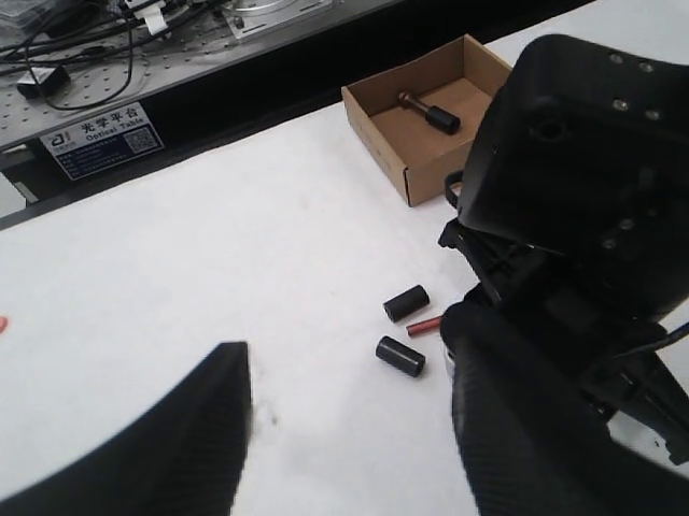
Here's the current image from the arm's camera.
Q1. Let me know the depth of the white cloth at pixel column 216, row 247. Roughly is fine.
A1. 0.50 meters, roughly.

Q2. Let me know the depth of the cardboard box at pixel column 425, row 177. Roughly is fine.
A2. 0.46 meters, roughly.

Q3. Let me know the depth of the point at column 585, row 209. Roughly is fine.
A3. 0.17 meters, roughly.

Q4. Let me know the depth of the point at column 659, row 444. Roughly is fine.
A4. 0.33 meters, roughly.

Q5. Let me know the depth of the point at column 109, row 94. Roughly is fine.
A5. 0.61 meters, roughly.

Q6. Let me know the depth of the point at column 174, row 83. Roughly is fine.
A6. 0.60 meters, roughly.

